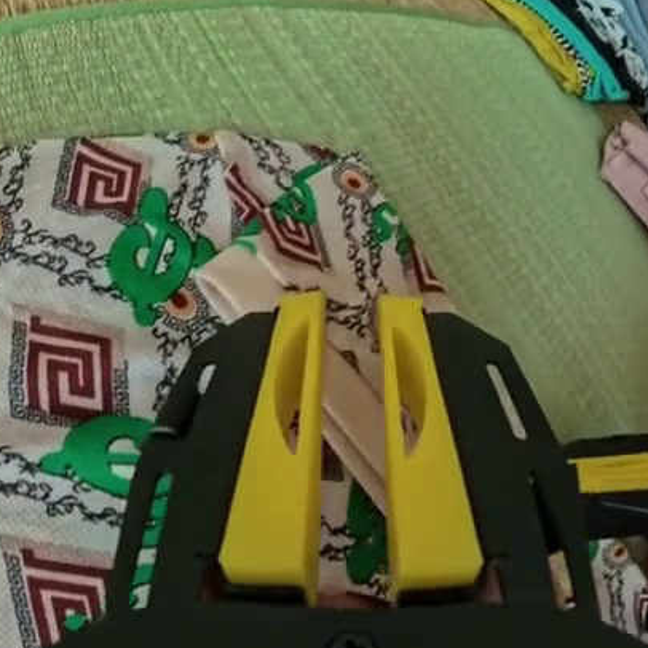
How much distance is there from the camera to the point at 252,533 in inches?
2.69

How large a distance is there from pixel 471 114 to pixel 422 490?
1.281 ft

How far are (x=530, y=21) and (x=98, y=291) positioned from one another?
66.5cm

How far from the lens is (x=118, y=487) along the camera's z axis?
0.510ft

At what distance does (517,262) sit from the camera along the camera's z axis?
0.324 m

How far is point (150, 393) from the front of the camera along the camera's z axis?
172 millimetres

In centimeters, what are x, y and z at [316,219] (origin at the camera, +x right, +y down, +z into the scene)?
(-0.4, -5.6, 23.8)

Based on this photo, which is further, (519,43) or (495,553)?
(519,43)

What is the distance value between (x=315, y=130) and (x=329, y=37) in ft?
0.378

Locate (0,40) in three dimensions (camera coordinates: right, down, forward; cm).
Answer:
(-19.1, -16.1, 19.1)

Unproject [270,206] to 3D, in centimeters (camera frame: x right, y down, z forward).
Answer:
(-2.8, -6.1, 22.8)

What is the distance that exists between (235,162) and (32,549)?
0.200 metres

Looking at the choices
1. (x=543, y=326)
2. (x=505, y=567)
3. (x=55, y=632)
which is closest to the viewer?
(x=505, y=567)

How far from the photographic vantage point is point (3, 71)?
18.7cm

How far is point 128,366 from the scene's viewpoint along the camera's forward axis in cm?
17.1

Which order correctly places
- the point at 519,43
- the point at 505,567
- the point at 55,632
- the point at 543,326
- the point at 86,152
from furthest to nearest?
the point at 519,43 > the point at 543,326 > the point at 86,152 > the point at 55,632 > the point at 505,567

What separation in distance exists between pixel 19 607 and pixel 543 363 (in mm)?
332

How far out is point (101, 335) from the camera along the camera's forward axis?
0.169 meters

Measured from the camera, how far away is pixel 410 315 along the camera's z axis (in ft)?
0.369

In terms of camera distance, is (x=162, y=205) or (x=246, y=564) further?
(x=162, y=205)

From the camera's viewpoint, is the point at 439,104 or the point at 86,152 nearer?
the point at 86,152

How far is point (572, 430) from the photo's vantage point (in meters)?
0.295

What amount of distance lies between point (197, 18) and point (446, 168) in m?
0.212
